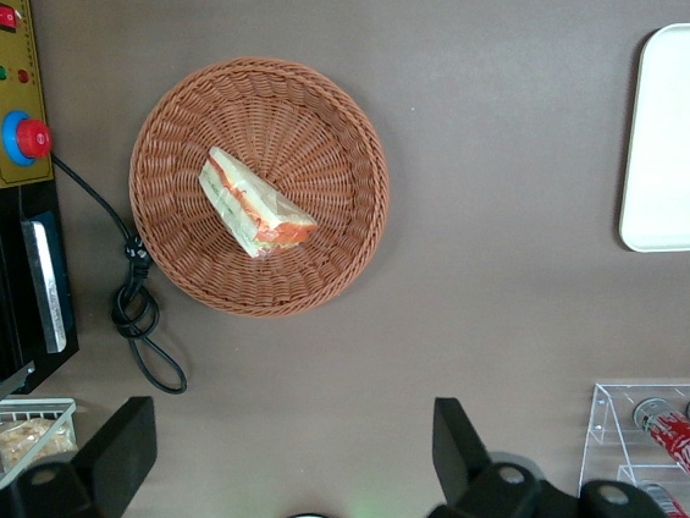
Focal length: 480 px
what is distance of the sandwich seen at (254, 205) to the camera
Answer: 18.9 inches
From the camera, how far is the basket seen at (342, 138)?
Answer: 21.6 inches
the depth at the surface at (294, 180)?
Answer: 22.1 inches
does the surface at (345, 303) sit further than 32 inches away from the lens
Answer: No
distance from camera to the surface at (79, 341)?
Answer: 24.9 inches
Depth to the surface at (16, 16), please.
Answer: 19.1 inches
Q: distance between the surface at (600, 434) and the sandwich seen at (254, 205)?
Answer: 23.1 inches
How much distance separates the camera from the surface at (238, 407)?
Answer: 26.2 inches
